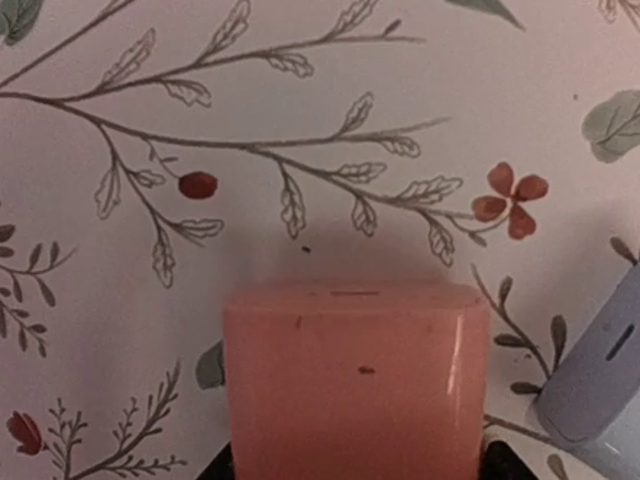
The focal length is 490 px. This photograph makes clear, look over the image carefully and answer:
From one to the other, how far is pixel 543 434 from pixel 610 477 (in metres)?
0.024

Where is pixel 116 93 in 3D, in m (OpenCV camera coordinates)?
(-0.045, -0.031, 0.098)

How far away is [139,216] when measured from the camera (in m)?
0.099

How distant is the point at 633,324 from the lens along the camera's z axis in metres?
0.076

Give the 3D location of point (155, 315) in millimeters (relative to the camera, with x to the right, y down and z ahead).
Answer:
(-35, 16, 100)

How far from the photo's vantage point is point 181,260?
0.099 meters

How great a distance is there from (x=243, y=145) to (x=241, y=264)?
23 millimetres

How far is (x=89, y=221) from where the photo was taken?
101 mm

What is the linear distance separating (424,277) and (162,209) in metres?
0.055

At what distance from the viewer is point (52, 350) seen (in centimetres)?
10.4

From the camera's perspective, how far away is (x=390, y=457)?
71 millimetres

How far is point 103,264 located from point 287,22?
2.52 inches

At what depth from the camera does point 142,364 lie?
0.332 feet

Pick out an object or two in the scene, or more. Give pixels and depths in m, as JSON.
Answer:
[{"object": "pink plug", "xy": [354, 412], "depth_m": 0.071}]

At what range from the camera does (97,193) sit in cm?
10.0
